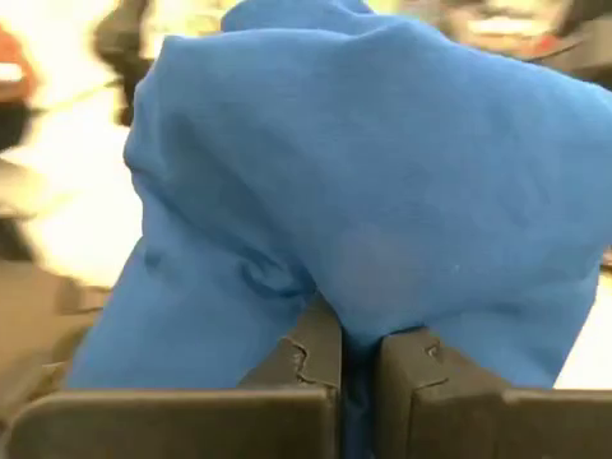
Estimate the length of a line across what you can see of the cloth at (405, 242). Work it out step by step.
Physical size ≈ 12.9 cm
Edges: (133, 173), (595, 291)
Apparent size = √((595 - 133)² + (291 - 173)²) = 477 px
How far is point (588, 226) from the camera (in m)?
0.100
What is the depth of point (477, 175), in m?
0.093
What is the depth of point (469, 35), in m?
0.813
